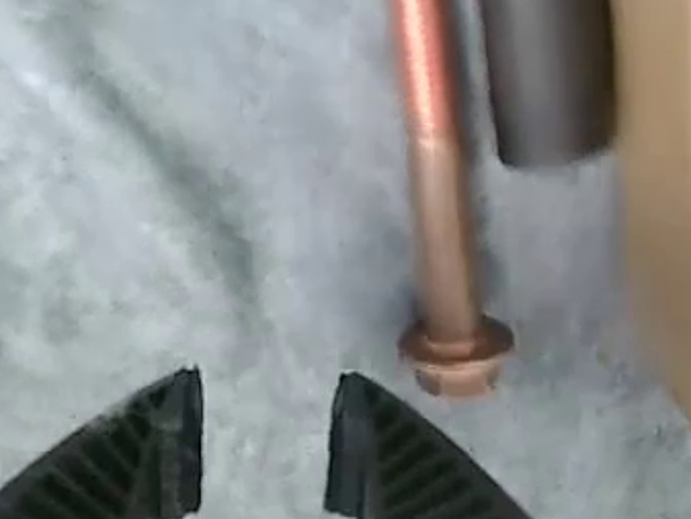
> Estimate the real-world distance between the surface at 466,13 and the surface at 536,208.
0.038 m
> Guess how far the surface at 536,208 is from the lens.
The surface at 536,208 sits about 0.169 m away.
> What is the distance between the surface at 626,372 and the surface at 480,347, measured point to point?
About 0.038 m, straight-line.
> From where this photo was taken, how far away is the surface at 480,347?
I'd estimate 0.164 m.
> Find the distance between the surface at 612,210 and the camera.
That's 0.171 m.
